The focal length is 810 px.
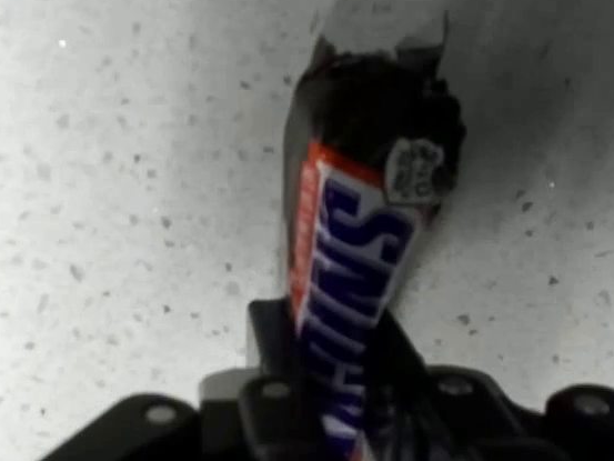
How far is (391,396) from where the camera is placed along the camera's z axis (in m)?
0.14

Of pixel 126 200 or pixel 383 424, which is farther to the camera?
pixel 126 200

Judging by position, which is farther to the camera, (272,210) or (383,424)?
(272,210)

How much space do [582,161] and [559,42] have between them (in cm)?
2.8

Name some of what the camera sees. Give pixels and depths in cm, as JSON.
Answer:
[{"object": "bar", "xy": [353, 221], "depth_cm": 13.9}]

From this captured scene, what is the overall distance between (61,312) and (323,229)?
8.0cm

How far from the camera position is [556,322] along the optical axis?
207 mm

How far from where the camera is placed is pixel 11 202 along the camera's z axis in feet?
0.57

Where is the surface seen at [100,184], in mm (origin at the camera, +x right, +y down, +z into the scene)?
(-46, -10, 175)

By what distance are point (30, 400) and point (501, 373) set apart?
120 mm

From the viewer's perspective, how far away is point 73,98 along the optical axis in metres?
0.17

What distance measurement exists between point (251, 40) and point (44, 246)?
6.6 cm

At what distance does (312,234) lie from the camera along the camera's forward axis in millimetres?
143

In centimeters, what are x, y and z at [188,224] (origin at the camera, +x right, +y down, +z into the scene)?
(-2.7, -0.1, 18.2)

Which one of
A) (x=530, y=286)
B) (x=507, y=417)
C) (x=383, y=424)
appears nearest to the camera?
(x=507, y=417)

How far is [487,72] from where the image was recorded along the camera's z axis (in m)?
0.18

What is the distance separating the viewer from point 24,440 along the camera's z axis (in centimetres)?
20.5

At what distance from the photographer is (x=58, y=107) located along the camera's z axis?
16.6 cm
